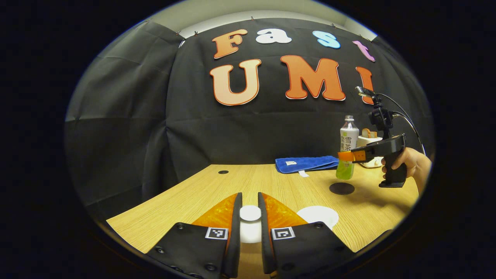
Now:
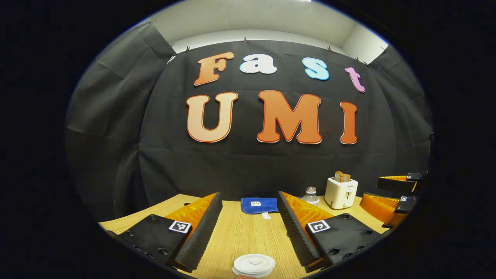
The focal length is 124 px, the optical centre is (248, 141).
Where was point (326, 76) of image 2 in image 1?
[338, 46]
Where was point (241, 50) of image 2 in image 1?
[252, 27]
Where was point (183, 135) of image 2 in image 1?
[211, 103]
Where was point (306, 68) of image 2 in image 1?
[318, 38]
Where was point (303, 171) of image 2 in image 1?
[332, 129]
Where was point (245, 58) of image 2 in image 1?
[258, 32]
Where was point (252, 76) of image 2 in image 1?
[270, 46]
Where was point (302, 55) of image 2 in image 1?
[311, 29]
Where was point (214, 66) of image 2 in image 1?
[230, 41]
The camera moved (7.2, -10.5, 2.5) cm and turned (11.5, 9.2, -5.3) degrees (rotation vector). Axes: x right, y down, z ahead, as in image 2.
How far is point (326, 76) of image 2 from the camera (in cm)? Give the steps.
Match in image 1: (338, 46)
Lens distortion: too large to triangulate
Estimated depth ≈ 63.3 cm
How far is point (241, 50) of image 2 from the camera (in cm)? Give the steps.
Match in image 1: (252, 27)
Lens distortion: too large to triangulate
Estimated depth ≈ 66.7 cm
